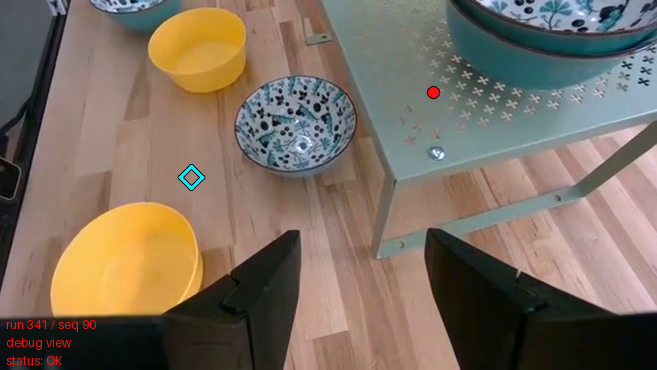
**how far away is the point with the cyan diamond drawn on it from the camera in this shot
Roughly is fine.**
~0.37 metres

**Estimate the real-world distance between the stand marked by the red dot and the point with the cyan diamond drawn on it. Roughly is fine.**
~0.28 metres

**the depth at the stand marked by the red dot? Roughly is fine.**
~0.22 metres

